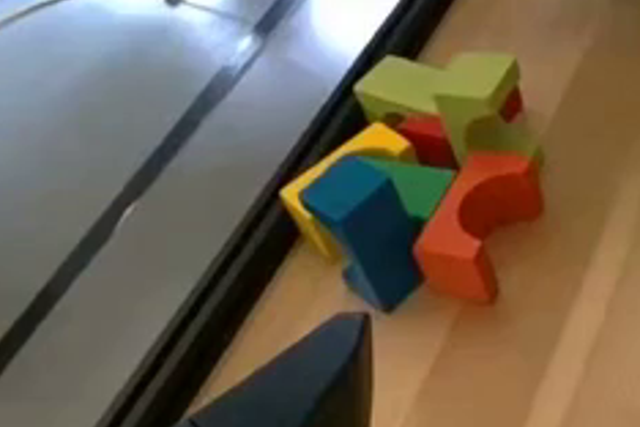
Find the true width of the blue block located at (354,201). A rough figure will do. 31 millimeters.
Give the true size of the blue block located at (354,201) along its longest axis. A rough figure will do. 65 millimeters.
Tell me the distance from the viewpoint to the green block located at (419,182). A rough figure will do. 396 millimeters.
